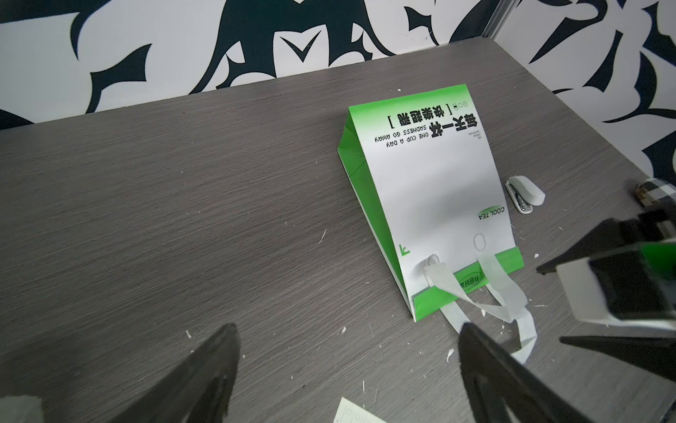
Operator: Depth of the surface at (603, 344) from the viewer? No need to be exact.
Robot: It's about 17 centimeters away.
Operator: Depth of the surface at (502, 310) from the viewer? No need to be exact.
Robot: It's about 32 centimeters away.
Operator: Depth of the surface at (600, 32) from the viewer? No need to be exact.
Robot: It's about 54 centimeters away.
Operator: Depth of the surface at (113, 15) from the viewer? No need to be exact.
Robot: It's about 32 centimeters away.
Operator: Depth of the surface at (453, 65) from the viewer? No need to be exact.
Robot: It's about 60 centimeters away.
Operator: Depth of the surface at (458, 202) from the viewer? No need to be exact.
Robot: It's about 33 centimeters away.
